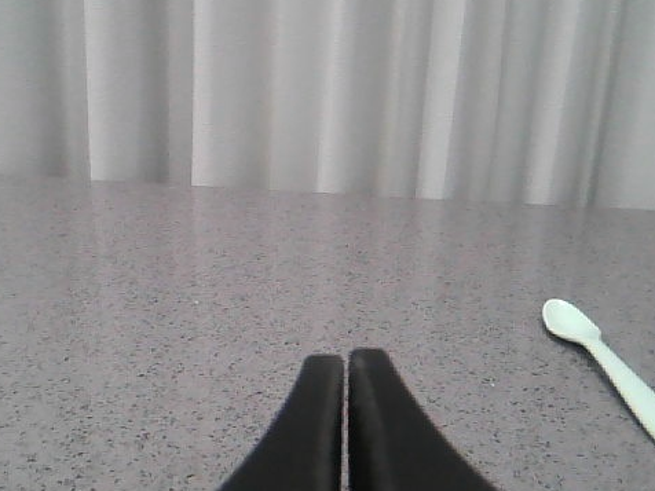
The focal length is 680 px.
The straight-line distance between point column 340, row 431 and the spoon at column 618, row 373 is 13.7 inches.
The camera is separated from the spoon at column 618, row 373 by 15.6 inches.
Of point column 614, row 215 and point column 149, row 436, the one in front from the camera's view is point column 149, row 436.
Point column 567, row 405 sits 14.9 inches from the camera.
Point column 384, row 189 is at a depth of 32.1 inches.
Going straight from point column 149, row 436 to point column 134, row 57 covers 21.4 inches.
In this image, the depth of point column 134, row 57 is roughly 30.3 inches.
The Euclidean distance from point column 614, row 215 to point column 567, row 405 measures 17.2 inches.
